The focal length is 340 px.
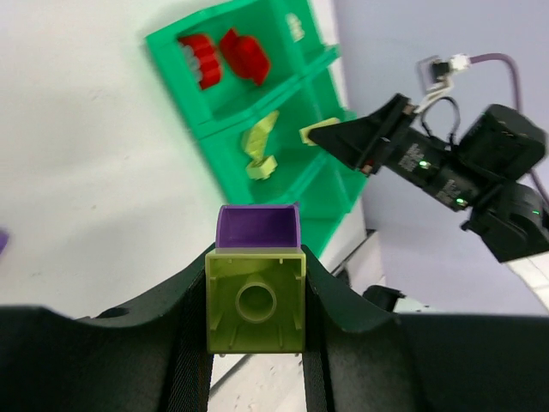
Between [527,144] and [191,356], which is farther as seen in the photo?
[527,144]

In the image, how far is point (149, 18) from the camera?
0.379m

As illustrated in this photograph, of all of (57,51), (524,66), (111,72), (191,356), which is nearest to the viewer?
(191,356)

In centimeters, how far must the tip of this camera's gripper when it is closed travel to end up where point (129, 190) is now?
26.2

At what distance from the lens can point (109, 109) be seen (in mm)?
344

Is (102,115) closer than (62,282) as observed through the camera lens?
No

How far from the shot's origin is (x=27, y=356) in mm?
35

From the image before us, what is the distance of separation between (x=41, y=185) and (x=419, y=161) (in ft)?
1.275

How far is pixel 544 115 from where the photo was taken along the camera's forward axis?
597 millimetres

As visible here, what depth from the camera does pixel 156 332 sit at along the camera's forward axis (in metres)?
0.063

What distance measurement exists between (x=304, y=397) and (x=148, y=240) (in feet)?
1.512

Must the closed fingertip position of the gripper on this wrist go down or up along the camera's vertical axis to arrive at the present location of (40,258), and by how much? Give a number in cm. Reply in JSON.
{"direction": "down", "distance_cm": 2.7}

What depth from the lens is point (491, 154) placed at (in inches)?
13.25

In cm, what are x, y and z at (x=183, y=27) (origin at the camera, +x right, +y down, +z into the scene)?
(-9.3, -18.7, 34.3)

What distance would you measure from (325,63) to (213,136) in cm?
24.5

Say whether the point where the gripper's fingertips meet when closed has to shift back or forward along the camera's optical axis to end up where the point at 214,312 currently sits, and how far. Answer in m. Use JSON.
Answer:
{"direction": "back", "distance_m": 0.038}

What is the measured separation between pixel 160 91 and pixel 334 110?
0.359 metres

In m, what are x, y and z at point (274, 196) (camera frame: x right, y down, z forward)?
(0.002, -0.015, 0.450)

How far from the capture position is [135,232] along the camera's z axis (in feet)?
1.206

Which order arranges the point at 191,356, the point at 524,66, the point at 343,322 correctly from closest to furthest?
the point at 343,322, the point at 191,356, the point at 524,66

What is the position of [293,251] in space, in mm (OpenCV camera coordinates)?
(7, 15, 117)

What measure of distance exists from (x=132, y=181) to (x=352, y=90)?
584 millimetres

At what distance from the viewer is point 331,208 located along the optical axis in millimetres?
582

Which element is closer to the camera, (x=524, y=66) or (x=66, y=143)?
(x=66, y=143)

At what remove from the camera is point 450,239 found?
775 millimetres

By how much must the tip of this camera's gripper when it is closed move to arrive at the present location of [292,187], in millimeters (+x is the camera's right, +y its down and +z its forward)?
(33, -46, 312)

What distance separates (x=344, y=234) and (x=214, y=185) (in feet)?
1.291
